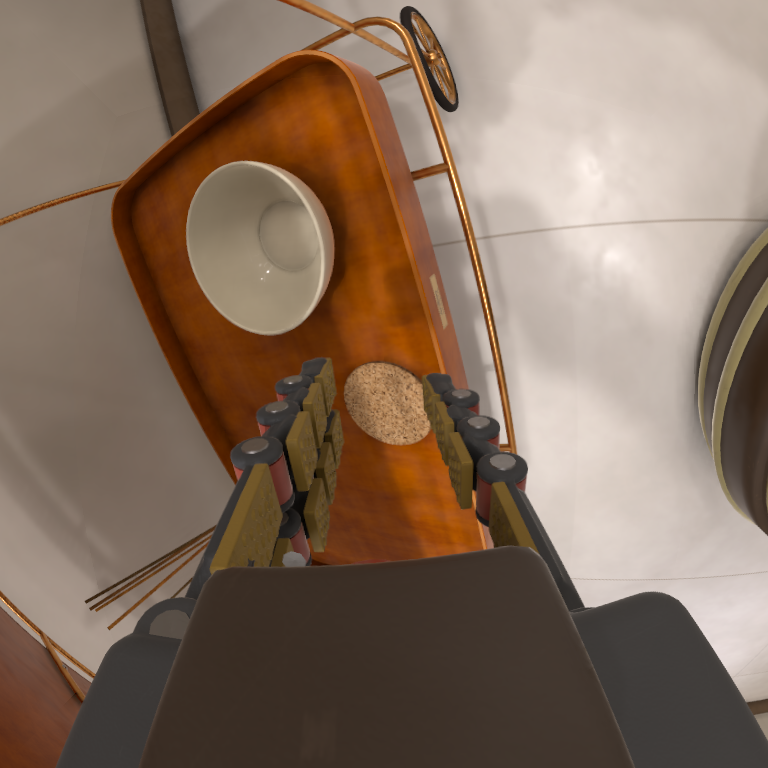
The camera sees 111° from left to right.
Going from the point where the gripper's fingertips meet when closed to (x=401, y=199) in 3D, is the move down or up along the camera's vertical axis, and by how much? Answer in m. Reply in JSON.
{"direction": "up", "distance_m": 0.150}

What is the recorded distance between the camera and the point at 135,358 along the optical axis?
0.519 meters

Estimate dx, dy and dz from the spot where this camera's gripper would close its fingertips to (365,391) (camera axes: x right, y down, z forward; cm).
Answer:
(-1.8, -0.6, 23.4)

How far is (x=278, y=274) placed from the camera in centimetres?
36.1

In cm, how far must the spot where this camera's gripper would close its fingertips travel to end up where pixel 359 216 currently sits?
21.4

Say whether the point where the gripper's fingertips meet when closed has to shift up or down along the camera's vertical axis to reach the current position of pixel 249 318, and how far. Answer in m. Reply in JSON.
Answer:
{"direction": "up", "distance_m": 0.074}

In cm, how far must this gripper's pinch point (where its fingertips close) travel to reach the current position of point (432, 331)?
15.6

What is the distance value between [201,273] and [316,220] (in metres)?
0.145

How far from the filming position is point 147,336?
1.765 ft

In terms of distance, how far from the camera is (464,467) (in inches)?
4.41

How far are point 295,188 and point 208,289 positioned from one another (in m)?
0.144

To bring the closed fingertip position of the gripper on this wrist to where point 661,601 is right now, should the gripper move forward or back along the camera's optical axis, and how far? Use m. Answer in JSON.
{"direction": "back", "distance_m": 0.128}

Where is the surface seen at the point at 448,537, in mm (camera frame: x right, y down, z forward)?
(84, 200, 484)

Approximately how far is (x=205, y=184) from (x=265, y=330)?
0.455 feet

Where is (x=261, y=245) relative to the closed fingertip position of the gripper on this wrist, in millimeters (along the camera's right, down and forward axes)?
(-118, -148, 187)

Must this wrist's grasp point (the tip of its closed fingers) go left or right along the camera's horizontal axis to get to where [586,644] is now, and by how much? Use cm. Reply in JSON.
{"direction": "right", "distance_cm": 2.7}

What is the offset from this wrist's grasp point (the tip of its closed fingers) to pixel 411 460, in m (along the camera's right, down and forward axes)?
(0.032, 0.072, 0.268)

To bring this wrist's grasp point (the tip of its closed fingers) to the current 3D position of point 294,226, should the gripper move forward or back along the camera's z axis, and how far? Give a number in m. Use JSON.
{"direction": "forward", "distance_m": 0.165}

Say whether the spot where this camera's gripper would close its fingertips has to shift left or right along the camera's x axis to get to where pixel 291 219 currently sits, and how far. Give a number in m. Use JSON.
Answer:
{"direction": "left", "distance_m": 0.083}

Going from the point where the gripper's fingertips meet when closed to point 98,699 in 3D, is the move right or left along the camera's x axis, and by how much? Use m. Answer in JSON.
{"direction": "left", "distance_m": 0.037}
